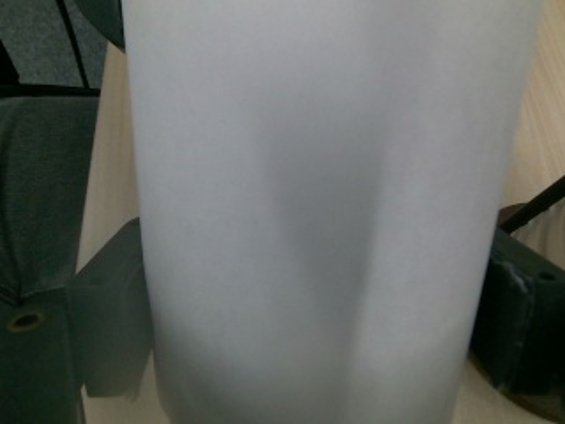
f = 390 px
**the camera and the spot at [429, 325] less than 5 in apart?**
yes

**As seen in the photo, which lies farther from the camera: the spot at [255, 101] or the spot at [154, 280]?**
spot at [154, 280]

**Based on this photo, what's the distance between the spot at [62, 22] and the spot at [435, 269]? Report lengths in inches. Roughly is fine. Number only.**
53

**From where the camera stands, is the spot at [271, 255] or the spot at [62, 22] closer?**
spot at [271, 255]

**Tell me the distance between the spot at [154, 280] and the spot at [429, 325]. Report lengths in inches. Roughly is fine. Number only.**
2

**Has the spot at [308, 357] got more than 1 in of space between it and the camera?**
yes

**Does the spot at [435, 269] sit beyond the 4 in mark from the camera?**
no

